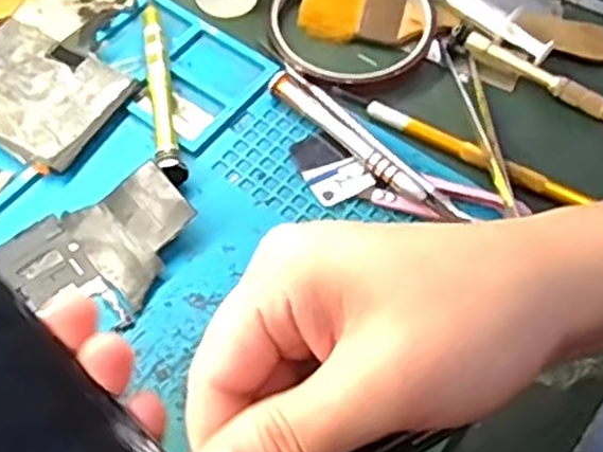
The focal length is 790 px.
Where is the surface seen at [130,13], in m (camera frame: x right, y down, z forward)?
(-0.089, -0.111, 0.402)

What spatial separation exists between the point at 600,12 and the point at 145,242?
0.280m

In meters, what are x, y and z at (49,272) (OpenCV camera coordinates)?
(-0.106, 0.020, 0.326)

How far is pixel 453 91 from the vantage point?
399 mm

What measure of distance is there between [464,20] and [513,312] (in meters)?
0.244

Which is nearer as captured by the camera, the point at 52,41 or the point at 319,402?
the point at 319,402

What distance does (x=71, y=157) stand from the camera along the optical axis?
35.1 centimetres

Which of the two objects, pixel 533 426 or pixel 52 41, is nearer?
pixel 533 426

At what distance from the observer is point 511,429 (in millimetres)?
313

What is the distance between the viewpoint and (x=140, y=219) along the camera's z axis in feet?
1.109

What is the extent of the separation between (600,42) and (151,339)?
0.278m

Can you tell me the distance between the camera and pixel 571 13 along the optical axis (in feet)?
1.438

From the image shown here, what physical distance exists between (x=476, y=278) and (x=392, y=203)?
5.85 inches

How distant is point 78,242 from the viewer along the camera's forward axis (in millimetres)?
335

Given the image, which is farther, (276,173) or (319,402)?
(276,173)

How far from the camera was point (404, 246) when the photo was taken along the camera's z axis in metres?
0.219

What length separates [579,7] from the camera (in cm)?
44.1

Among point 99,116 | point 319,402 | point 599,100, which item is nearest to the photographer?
point 319,402

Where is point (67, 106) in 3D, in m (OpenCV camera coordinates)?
(-0.111, -0.057, 0.363)

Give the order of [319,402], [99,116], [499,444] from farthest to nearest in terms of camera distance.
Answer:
1. [99,116]
2. [499,444]
3. [319,402]

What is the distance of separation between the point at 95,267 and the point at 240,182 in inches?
3.05

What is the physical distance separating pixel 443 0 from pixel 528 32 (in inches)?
1.81

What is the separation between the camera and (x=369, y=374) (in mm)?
204
